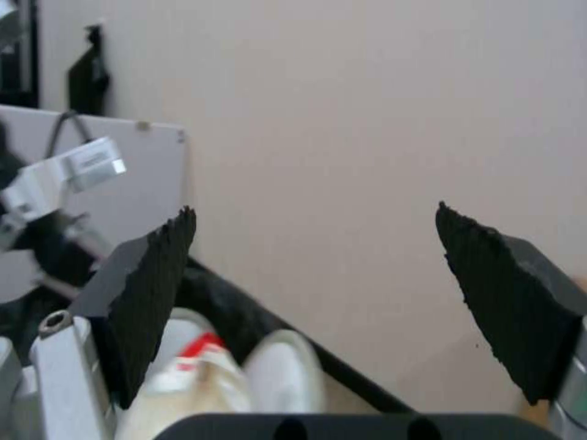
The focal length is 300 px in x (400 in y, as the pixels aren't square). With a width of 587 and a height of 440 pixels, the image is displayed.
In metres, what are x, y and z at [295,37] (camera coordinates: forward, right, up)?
(0.784, 0.000, 0.359)

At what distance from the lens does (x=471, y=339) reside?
0.660 m

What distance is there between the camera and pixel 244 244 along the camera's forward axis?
3.279 feet

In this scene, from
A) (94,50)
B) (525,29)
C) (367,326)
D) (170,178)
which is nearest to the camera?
(525,29)

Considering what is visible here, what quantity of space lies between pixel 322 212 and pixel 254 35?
1.400ft

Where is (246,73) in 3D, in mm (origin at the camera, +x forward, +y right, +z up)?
(890, -145, 328)

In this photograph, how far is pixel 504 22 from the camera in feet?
1.817

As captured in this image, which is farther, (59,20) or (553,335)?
(59,20)

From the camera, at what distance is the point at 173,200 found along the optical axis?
3.409ft

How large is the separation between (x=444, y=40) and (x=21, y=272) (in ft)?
3.425

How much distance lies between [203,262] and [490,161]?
3.075 feet

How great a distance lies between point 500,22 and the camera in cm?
55.7

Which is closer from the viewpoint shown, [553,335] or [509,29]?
[553,335]

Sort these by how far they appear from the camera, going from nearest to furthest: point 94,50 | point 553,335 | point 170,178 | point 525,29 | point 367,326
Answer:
point 553,335, point 525,29, point 367,326, point 170,178, point 94,50

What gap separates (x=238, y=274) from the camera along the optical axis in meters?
1.040

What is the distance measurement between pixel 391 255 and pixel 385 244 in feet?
0.084

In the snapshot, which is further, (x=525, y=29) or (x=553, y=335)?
(x=525, y=29)

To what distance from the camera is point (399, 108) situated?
0.671m

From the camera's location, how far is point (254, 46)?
859 mm

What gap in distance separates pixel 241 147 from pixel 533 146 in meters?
0.728

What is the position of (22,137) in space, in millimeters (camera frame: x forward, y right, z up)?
(662, -608, 136)

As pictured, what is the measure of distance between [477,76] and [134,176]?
910mm

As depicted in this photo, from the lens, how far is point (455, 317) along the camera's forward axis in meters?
0.672
